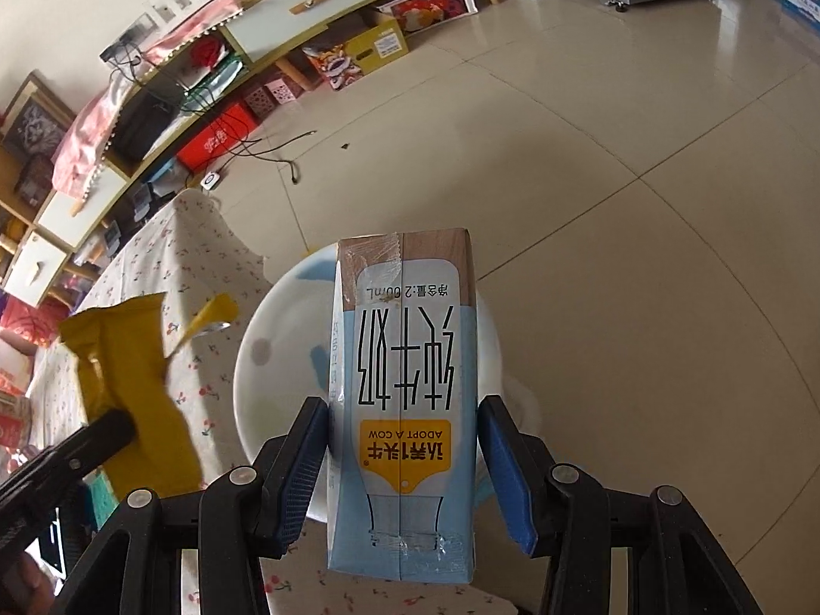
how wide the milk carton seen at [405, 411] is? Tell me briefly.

1.8 in wide.

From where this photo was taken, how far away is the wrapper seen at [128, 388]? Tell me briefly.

Around 5.4 in.

